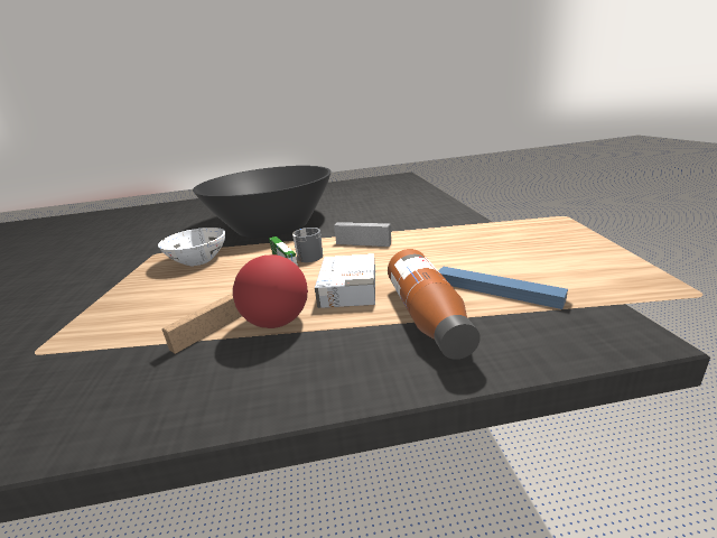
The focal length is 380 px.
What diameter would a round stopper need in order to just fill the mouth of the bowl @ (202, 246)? 8 centimeters.
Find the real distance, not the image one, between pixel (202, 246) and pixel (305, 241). 13 centimeters.
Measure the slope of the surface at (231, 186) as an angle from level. 61 degrees.
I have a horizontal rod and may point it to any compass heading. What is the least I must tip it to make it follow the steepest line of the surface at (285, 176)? 61 degrees.
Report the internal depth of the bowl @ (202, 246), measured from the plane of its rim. 3 centimeters.
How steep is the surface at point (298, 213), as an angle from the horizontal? 55 degrees.
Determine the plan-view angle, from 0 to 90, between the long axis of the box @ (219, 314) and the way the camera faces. 40 degrees.
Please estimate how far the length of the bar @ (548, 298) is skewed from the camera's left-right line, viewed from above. 35 degrees.
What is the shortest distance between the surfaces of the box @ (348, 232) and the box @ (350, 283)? 8 centimeters.
